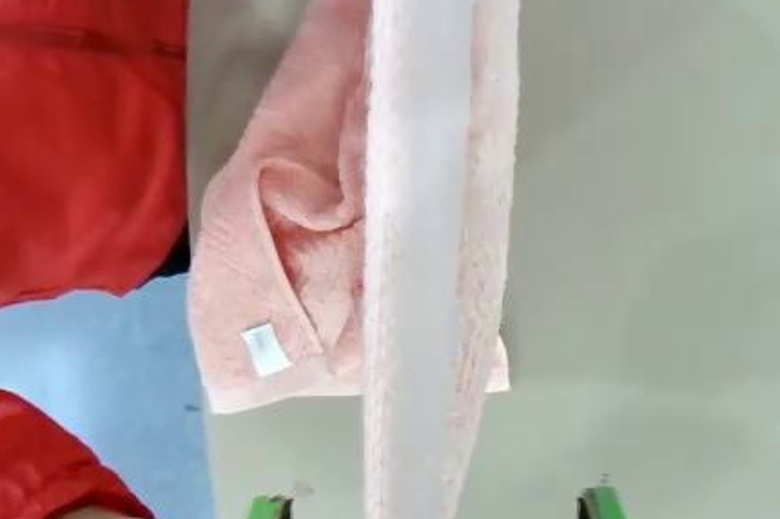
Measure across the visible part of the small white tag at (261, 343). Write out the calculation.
Physical size ≈ 4.3 cm
Edge pixels: (254, 328), (276, 372)
Size in the image = √((276 − 254)² + (372 − 328)²) = 49 px
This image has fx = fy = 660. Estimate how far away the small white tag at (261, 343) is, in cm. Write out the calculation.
Depth = focal length × physical size ÷ size in the image = 660 × 4.3 ÷ 49 = 57.9 cm
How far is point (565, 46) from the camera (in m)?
0.433
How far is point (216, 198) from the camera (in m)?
0.477
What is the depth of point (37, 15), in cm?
34.9
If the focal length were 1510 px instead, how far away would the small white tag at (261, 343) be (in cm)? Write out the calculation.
Depth = focal length × physical size ÷ size in the image = 1510 × 4.3 ÷ 49 = 132.5 cm
